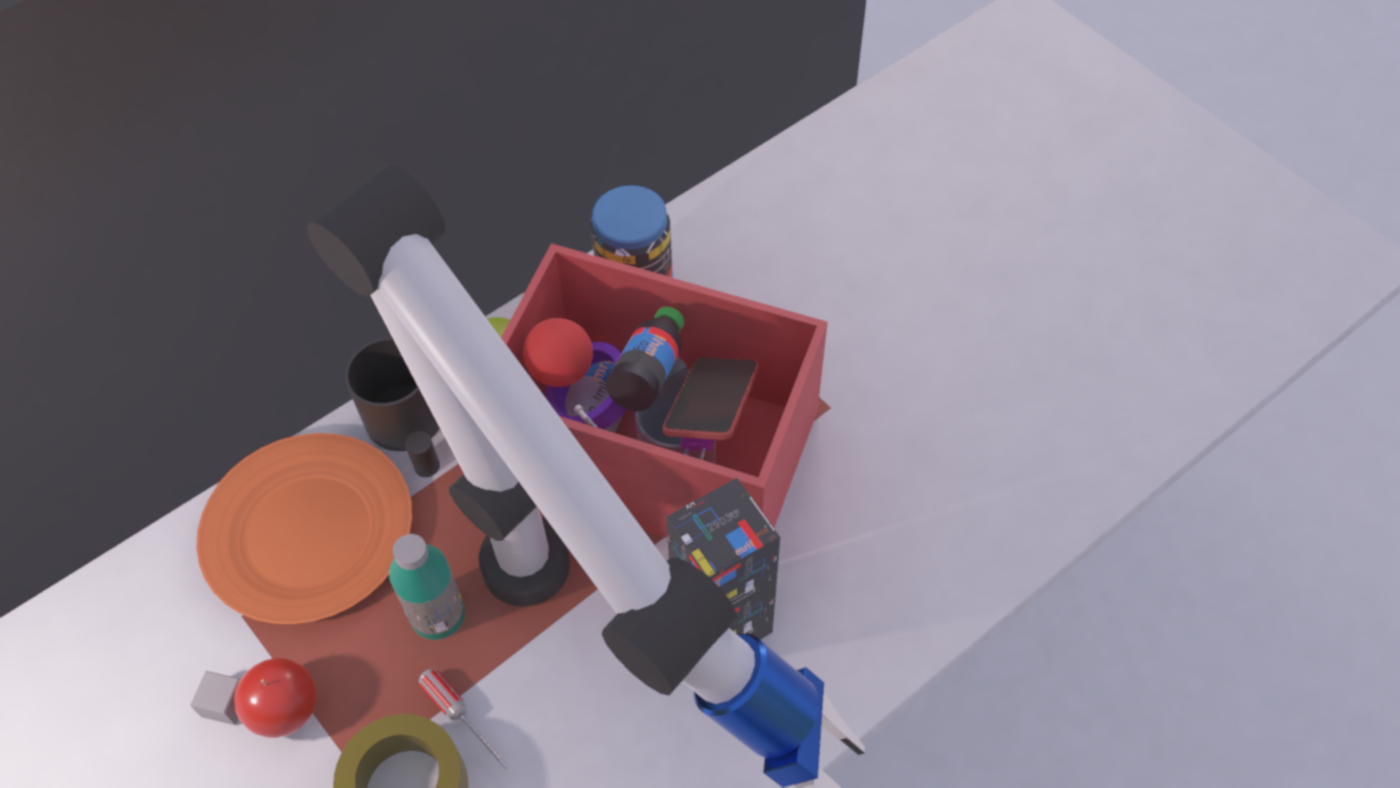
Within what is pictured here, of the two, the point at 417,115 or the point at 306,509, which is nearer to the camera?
the point at 306,509

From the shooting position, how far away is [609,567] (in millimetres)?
975

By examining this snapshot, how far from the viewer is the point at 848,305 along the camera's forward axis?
61.87 inches

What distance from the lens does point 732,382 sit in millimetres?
1362

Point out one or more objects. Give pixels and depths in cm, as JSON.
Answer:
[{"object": "cube", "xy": [216, 698], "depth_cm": 128.7}, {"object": "bottle", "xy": [426, 588], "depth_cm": 126.4}]

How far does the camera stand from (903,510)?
1426 millimetres

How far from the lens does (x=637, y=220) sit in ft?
4.748

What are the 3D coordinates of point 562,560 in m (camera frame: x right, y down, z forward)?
(-0.138, 0.167, 1.362)

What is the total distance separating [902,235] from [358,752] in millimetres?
852

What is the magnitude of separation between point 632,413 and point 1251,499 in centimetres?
141.9

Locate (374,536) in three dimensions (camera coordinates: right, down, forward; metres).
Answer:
(-0.339, 0.148, 1.410)

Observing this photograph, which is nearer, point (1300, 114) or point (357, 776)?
point (357, 776)

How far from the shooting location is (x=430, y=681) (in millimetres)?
1309

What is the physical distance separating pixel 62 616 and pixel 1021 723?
146.8cm

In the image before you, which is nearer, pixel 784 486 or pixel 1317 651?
pixel 784 486

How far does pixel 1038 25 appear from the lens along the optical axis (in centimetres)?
181.9

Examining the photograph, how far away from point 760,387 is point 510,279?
72.0 centimetres

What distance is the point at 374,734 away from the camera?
1.253 metres
